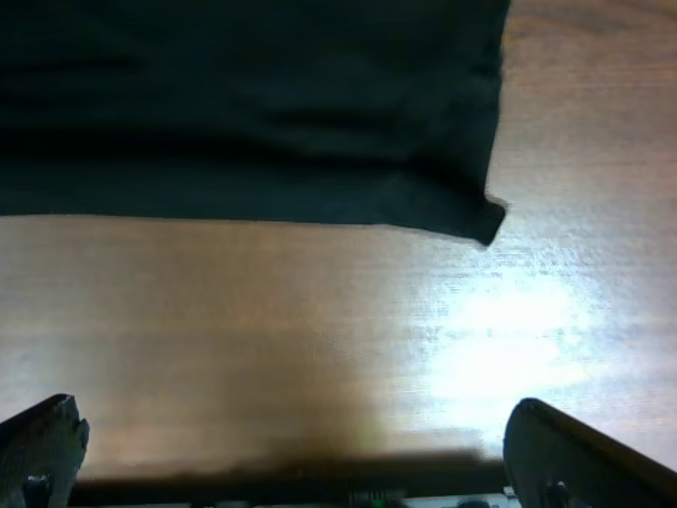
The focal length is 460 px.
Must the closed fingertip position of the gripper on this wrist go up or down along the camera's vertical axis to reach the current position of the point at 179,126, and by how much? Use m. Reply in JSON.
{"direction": "up", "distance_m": 0.109}

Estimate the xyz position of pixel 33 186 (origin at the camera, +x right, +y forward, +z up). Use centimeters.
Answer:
(-18.3, 25.6, 4.0)

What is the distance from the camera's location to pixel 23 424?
0.235 ft

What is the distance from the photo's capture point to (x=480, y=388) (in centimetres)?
35.4

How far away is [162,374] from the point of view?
326 mm

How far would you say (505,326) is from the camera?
0.336 meters

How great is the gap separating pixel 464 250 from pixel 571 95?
110mm

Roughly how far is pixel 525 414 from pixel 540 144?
23.6 centimetres

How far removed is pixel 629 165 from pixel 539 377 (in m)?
0.159

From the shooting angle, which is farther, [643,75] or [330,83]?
[643,75]

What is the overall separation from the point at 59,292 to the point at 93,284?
0.025 m

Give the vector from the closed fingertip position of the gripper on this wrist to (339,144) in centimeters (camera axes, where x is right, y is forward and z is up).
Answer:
(0.9, 17.6, 9.9)

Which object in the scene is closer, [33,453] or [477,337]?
[33,453]

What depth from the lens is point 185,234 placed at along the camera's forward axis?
289mm

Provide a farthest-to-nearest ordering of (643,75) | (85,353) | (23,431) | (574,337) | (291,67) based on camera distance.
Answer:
(574,337)
(85,353)
(643,75)
(291,67)
(23,431)

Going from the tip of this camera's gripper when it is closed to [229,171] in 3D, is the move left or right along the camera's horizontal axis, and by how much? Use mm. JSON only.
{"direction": "left", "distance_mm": 55}

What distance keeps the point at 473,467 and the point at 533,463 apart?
0.331m

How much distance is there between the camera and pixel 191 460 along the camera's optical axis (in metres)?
0.357

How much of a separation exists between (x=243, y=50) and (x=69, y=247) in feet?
0.555

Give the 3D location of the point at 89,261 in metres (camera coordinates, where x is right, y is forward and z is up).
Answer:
(-0.166, 0.290, -0.005)

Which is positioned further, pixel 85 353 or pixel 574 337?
pixel 574 337

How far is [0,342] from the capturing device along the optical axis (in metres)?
0.305

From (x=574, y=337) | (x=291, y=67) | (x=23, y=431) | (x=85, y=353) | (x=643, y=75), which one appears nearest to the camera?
(x=23, y=431)

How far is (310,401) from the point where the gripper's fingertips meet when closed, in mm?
262

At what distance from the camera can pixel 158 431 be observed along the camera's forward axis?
0.344 metres

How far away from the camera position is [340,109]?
10.42 inches

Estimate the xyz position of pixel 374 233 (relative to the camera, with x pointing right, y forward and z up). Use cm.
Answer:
(2.2, 30.1, 1.3)
